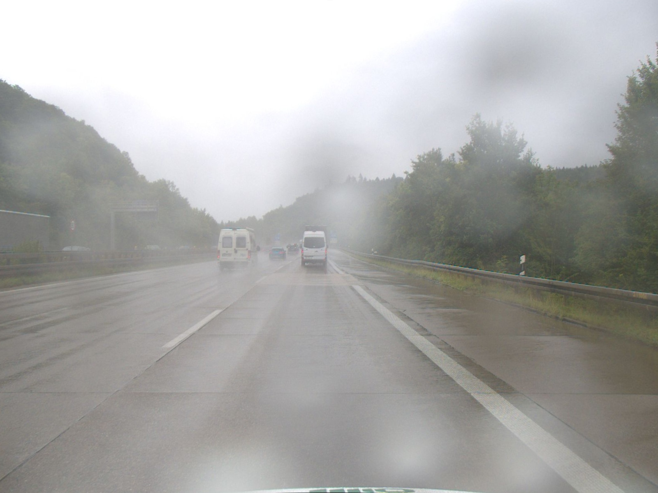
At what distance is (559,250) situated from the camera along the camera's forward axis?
1895 inches

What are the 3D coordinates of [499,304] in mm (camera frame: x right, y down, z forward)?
(5079, 1641, 19784)

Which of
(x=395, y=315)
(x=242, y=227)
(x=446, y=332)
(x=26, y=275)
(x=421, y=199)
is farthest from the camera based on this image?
(x=421, y=199)

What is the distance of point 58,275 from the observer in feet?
91.5

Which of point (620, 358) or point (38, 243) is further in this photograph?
point (38, 243)

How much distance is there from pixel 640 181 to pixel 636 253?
2.05 m

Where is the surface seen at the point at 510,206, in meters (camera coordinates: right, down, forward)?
(11.39, -2.42, 41.64)

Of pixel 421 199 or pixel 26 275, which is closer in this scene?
pixel 26 275

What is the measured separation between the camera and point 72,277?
29.5 metres

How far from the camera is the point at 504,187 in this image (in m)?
40.7

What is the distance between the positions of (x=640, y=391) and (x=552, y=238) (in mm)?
43356

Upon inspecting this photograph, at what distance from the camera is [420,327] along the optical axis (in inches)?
499

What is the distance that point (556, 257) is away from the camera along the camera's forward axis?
4928 cm

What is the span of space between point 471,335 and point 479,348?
149 cm

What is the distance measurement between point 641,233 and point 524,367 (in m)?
12.6

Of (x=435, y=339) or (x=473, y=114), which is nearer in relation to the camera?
(x=435, y=339)

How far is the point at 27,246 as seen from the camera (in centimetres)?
2713

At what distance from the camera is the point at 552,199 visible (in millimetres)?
48338

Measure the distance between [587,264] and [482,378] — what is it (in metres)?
18.4

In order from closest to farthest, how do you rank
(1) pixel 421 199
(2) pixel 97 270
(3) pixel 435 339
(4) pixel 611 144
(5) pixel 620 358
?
(5) pixel 620 358 → (3) pixel 435 339 → (4) pixel 611 144 → (2) pixel 97 270 → (1) pixel 421 199

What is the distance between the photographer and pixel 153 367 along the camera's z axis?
8.32 metres

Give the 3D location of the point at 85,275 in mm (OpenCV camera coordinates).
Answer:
(-11389, 1308, 31035)

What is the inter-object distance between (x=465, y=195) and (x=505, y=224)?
3145 mm
